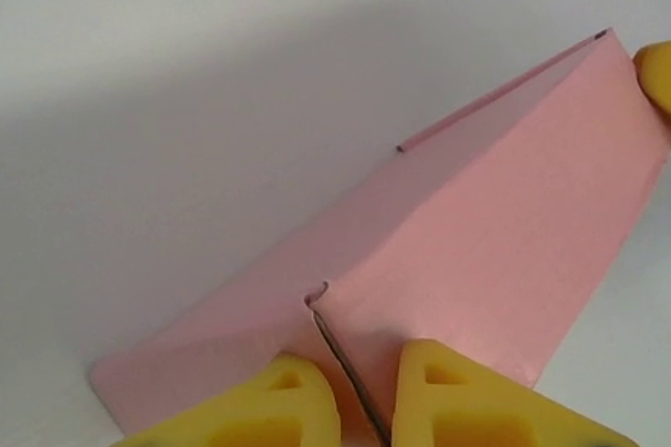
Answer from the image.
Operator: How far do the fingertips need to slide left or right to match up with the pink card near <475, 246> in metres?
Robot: It comes to 0.021 meters to the right.
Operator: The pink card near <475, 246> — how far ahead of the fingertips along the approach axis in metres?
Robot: Still 0.021 meters.
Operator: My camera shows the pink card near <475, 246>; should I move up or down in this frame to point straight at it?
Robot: Up, in the image.
